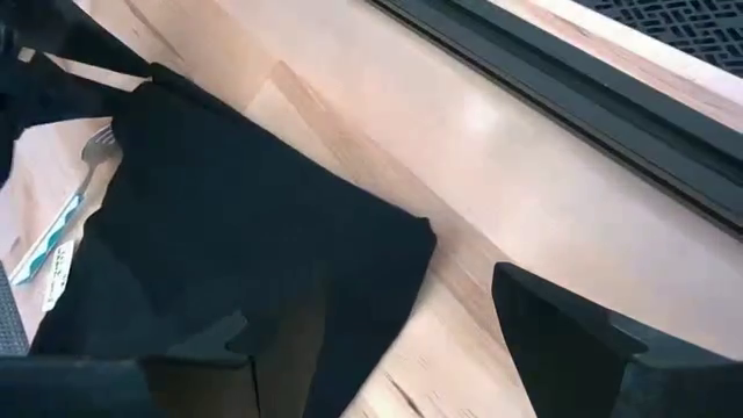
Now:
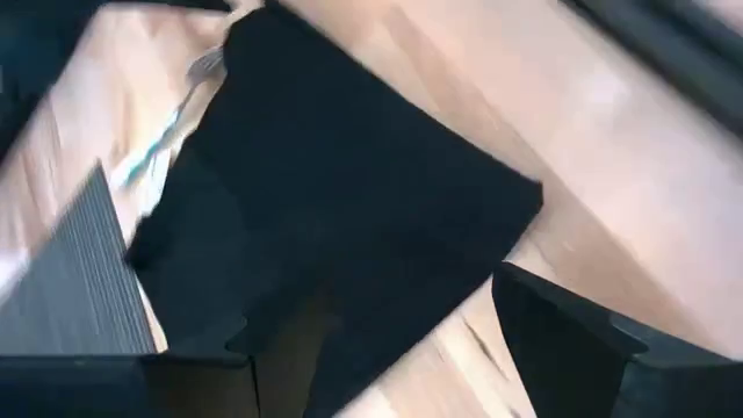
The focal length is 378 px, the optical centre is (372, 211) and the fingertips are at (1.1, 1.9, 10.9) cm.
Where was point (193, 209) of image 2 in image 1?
[99, 297]
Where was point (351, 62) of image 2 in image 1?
[249, 124]
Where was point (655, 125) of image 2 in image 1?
[529, 146]
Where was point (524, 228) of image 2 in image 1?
[428, 266]
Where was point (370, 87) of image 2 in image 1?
[266, 145]
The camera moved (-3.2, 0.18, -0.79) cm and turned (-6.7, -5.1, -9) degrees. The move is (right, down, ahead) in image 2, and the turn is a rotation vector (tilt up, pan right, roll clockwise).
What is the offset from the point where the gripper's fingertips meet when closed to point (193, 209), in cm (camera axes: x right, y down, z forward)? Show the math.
In image 1: (99, 297)
Lens distortion: small
Without the rotation = (99, 297) rotated by (6.7, 5.1, 9) degrees = (144, 210)
Shift in x = 144 - 193 = -49 px
Pixels from centre = 144 - 372 = -228 px
Depth = (focal length · move right - pixels from centre · move ahead) / shift = (378 · (-3.2) - (-228) · (-0.79)) / (-49) = (-1209.6 - 180.12) / (-49) = -1389.72 / (-49) = 28.4 cm
Right of the camera ≈ -13.6 cm
Down from the camera ≈ -0.1 cm
From the fingertips = (right, down, depth) - fingertips = (-13.6, -0.1, 28.4) - (1.1, 1.9, 10.9) = (-14.7, -2.0, 17.5) cm
Between the fingers? no
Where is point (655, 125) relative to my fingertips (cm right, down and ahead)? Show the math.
In image 1: (529, 146)
Lens distortion: small
Without the rotation = (529, 146) rotated by (6.7, 5.1, 9) degrees = (587, 126)
Shift in x = 587 - 655 = -68 px
Pixels from centre = 587 - 372 = 215 px
Depth = (focal length · move right - pixels from centre · move ahead) / shift = (378 · (-3.2) - 215 · (-0.79)) / (-68) = (-1209.6 - (-169.85)) / (-68) = -1039.75 / (-68) = 15.3 cm
Right of the camera = (x - centre x) · depth / focal length = (655 - 372) · 15.3 / 378 = 11.5 cm
Down from the camera = (y - centre y) · depth / focal length = (125 - 211) · 15.3 / 378 = -3.5 cm
From the fingertips = (right, down, depth) - fingertips = (11.5, -3.5, 15.3) - (1.1, 1.9, 10.9) = (10.4, -5.4, 4.4) cm
Between the fingers? no
